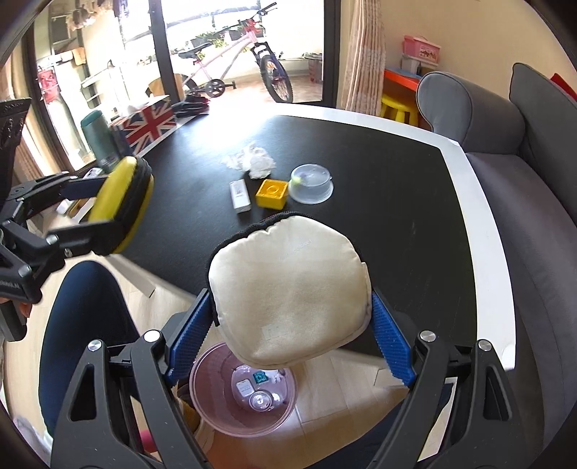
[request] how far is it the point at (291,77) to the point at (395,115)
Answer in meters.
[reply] About 1.752 metres.
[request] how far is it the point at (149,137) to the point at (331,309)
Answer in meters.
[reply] About 0.573 metres.
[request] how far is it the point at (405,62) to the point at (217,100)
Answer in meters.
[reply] About 1.389 metres.
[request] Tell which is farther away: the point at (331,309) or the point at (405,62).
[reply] The farther one is the point at (405,62).
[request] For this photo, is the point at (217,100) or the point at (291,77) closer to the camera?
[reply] The point at (217,100) is nearer.
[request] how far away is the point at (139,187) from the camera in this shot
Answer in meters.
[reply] It's 0.114 metres away.
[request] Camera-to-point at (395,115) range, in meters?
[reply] 1.163 metres, roughly.
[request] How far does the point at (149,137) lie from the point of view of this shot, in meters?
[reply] 0.439 metres, roughly.
